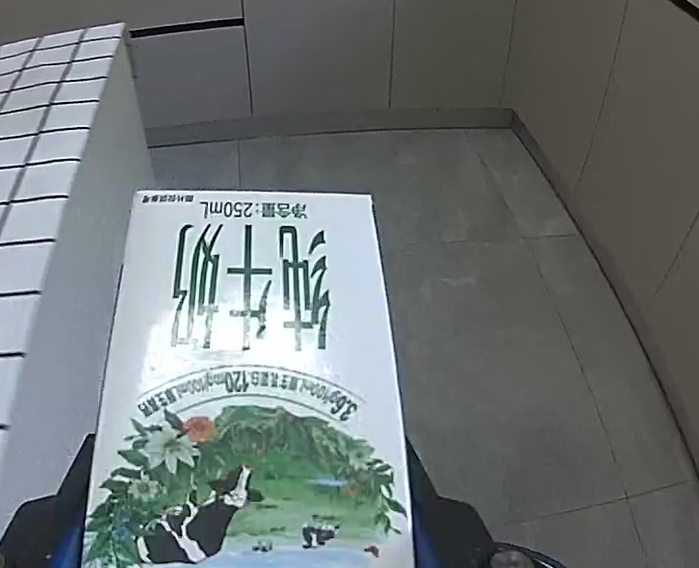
Looking through the camera, pixel (1,49) is about 46 centimeters away.
The vector from pixel (1,49) to pixel (591,161) has a length of 139 centimeters.
From where the picture was taken, pixel (469,392) is about 124 centimeters away.
The depth of pixel (591,161) is 145 centimeters.
